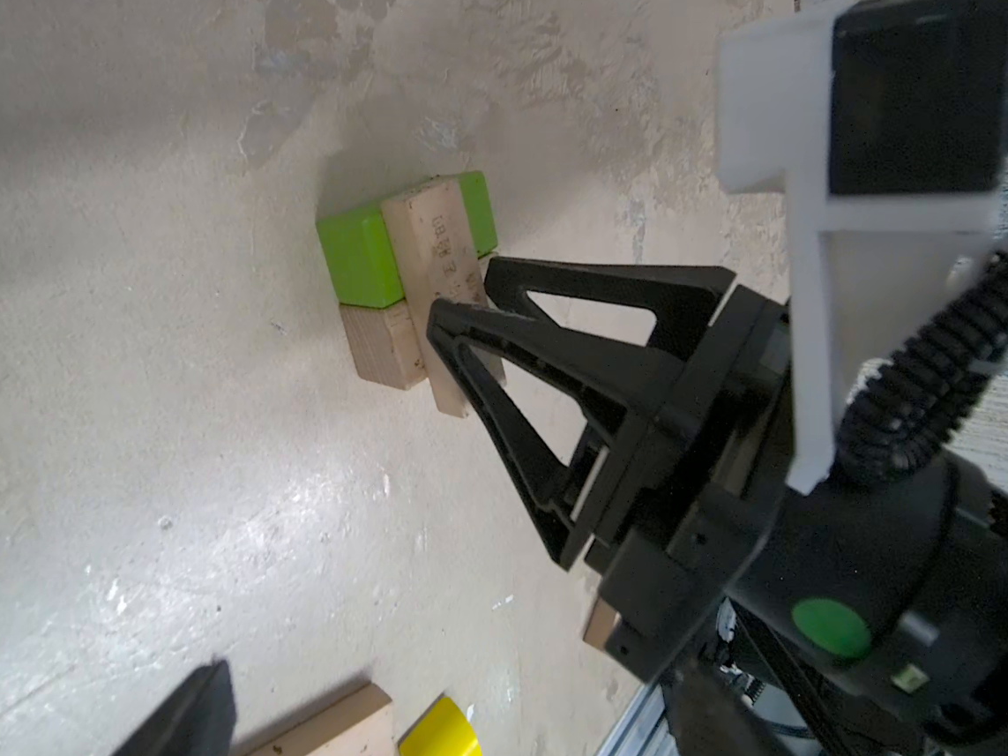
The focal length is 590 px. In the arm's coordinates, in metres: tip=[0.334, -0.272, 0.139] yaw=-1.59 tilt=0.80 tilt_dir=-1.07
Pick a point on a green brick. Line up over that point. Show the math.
Green brick: at (362, 255)
Going straight down, the gripper lands at: (180, 444)
Error right in the picture ≈ 0.053 m
Error up in the picture ≈ 0.055 m
Picture right, in the arm's axes = (cos(yaw), sin(yaw)) = (cos(-1.59), sin(-1.59)) = (-0.019, -1.000)
Picture up, in the arm's axes = (-sin(yaw), cos(yaw)) = (1.000, -0.019)
Move = error right · picture right + error up · picture up = 0.053 · (-0.019, -1.000) + 0.055 · (1.000, -0.019) = (0.054, -0.054) m
Target = tip + move = (0.334, -0.272) + (0.054, -0.054) = (0.388, -0.326) m
Distance to move = √(0.054² + (-0.054)²) = 0.076 m
Lined up to begin with (within 0.02 m)? 0.076 ≥ 0.02, so no
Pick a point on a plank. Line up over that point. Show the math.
Plank: at (439, 250)
Going straight down, the gripper lands at: (180, 444)
Error right in the picture ≈ 0.070 m
Error up in the picture ≈ 0.056 m
Picture right, in the arm's axes = (cos(yaw), sin(yaw)) = (cos(-1.59), sin(-1.59)) = (-0.019, -1.000)
Picture up, in the arm's axes = (-sin(yaw), cos(yaw)) = (1.000, -0.019)
Move = error right · picture right + error up · picture up = 0.070 · (-0.019, -1.000) + 0.056 · (1.000, -0.019) = (0.055, -0.071) m
Target = tip + move = (0.334, -0.272) + (0.055, -0.071) = (0.389, -0.343) m
Distance to move = √(0.055² + (-0.071)²) = 0.090 m
Lined up to begin with (within 0.02 m)? 0.090 ≥ 0.02, so no
